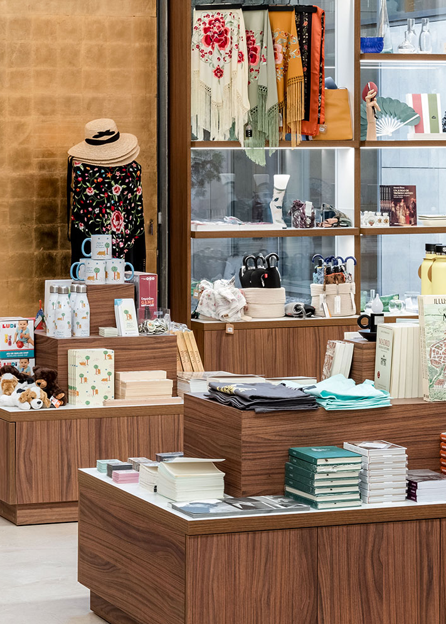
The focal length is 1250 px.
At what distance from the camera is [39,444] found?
5482mm

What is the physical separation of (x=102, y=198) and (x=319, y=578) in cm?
480

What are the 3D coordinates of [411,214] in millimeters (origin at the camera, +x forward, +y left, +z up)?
(8576, -1289, 666)

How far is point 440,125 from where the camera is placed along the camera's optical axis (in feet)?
28.3

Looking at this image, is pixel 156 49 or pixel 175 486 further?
pixel 156 49

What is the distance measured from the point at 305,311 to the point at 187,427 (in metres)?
3.94

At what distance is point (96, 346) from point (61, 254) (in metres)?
2.72

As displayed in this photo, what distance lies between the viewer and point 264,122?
798 centimetres

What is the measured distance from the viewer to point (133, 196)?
320 inches

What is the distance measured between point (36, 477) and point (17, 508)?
0.53 feet

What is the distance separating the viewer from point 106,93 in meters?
8.51

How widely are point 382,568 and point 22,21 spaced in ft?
18.3

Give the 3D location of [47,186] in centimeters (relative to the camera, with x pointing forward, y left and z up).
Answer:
(844, 118, 85)

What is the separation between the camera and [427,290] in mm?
4552

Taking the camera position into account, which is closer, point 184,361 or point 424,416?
point 424,416

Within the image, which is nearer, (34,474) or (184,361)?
(34,474)

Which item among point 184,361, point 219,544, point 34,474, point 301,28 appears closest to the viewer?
point 219,544

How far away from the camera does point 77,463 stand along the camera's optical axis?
18.2 ft

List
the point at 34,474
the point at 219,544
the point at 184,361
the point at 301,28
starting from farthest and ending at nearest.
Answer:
the point at 301,28, the point at 184,361, the point at 34,474, the point at 219,544

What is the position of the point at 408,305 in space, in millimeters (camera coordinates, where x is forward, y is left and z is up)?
(8556, -1260, 45)

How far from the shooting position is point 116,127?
8.39m

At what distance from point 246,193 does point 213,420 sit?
4.37 meters

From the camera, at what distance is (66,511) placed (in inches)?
220
